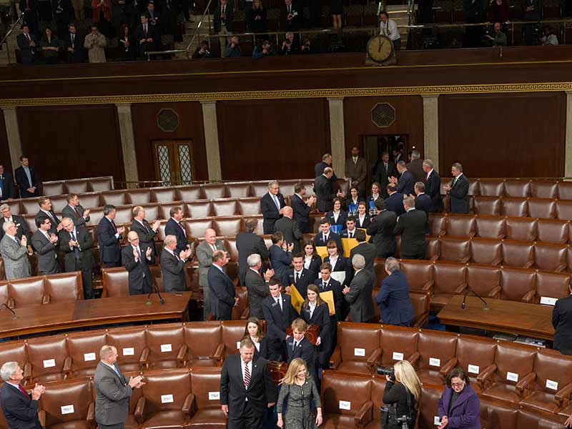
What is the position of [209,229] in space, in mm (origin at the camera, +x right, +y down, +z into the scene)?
(-960, 194, 9203)

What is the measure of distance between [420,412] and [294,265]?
2499mm

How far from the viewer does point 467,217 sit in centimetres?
1135

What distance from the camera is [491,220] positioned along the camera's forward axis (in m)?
11.2

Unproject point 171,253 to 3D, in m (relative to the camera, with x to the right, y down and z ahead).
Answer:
(-1.45, 0.50, 9.30)

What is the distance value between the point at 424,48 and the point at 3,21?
10897 millimetres

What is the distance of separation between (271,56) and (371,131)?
2.74 m

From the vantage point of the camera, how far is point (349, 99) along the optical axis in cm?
1606

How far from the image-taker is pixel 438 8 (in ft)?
52.4

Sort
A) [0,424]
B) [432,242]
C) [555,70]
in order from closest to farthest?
[0,424] < [432,242] < [555,70]

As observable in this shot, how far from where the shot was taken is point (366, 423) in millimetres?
6953

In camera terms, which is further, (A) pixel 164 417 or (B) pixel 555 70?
(B) pixel 555 70

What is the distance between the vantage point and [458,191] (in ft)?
38.6

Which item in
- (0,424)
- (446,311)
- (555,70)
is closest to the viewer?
(0,424)

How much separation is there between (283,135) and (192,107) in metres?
2.22

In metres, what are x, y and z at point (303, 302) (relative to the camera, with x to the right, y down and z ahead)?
(0.19, 0.98, 8.09)

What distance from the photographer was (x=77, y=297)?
389 inches

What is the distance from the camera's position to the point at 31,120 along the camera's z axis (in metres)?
17.6

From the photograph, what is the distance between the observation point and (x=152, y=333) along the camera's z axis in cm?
827

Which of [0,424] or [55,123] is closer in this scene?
[0,424]

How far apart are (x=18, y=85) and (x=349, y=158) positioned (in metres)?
8.25

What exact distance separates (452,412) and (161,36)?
13227 millimetres
